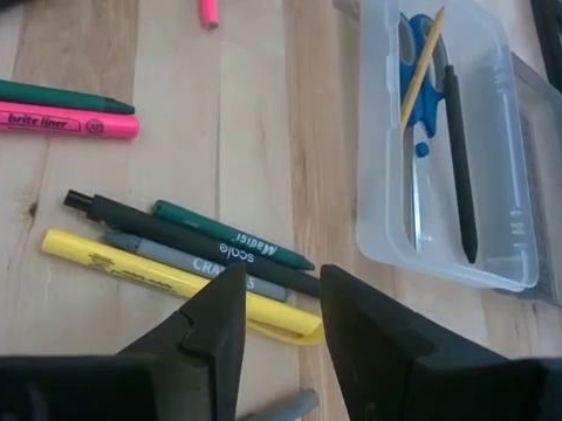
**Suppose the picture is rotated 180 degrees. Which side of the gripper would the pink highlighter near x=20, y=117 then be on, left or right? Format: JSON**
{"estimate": "right"}

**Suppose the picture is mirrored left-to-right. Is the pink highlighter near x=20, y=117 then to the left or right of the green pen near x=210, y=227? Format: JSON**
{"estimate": "right"}

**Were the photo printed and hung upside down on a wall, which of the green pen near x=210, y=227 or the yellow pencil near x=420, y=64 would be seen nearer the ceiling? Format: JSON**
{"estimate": "the green pen"}

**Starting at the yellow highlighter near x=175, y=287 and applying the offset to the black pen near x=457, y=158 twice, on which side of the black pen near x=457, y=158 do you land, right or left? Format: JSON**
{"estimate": "right"}

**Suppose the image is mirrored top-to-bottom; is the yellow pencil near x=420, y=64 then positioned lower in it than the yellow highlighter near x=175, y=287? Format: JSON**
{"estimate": "yes"}

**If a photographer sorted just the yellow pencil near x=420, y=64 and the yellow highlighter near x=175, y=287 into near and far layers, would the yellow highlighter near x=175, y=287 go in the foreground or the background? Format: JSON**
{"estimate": "the foreground"}

